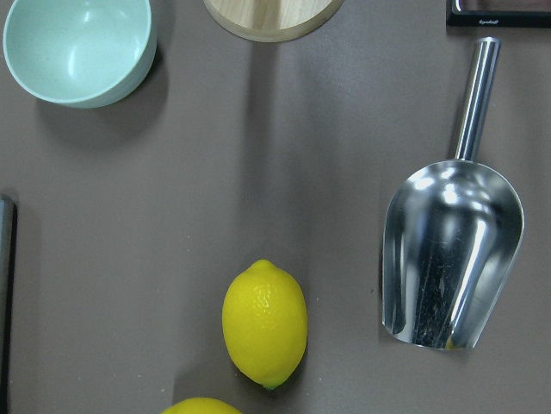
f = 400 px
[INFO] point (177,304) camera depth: 35.0 centimeters
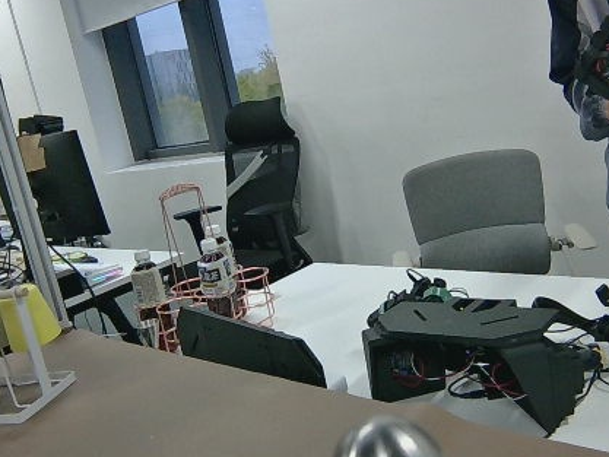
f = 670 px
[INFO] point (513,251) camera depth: 212.3 centimeters
